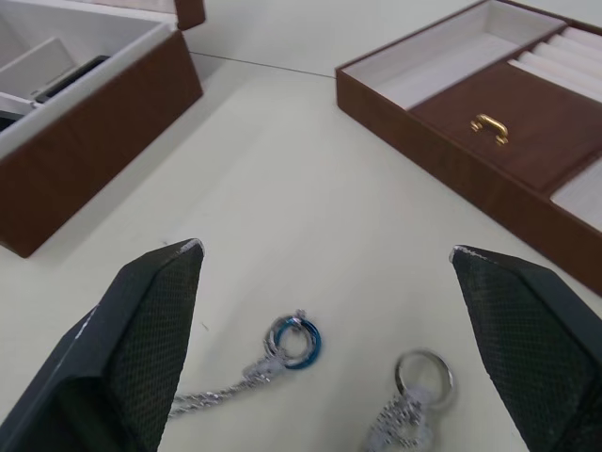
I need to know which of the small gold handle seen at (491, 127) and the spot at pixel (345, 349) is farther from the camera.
small gold handle seen at (491, 127)
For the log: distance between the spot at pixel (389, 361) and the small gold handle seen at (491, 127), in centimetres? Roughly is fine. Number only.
13
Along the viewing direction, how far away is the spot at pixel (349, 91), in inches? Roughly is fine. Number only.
9
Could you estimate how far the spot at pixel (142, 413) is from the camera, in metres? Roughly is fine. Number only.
0.06
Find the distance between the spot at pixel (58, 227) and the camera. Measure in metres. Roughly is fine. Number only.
0.22
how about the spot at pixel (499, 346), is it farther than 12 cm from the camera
No
